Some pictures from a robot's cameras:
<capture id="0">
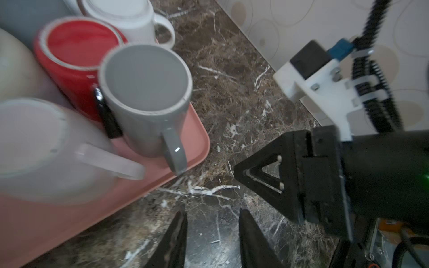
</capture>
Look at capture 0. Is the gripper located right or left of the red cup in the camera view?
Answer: Right
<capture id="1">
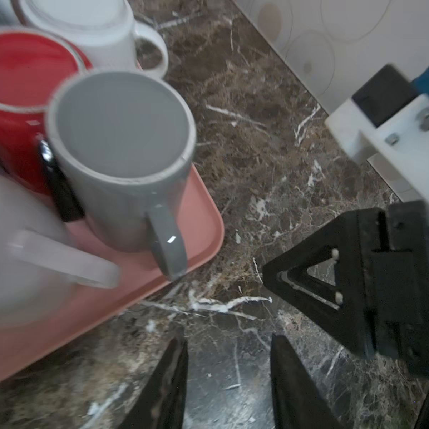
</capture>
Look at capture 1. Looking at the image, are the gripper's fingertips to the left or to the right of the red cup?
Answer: Right
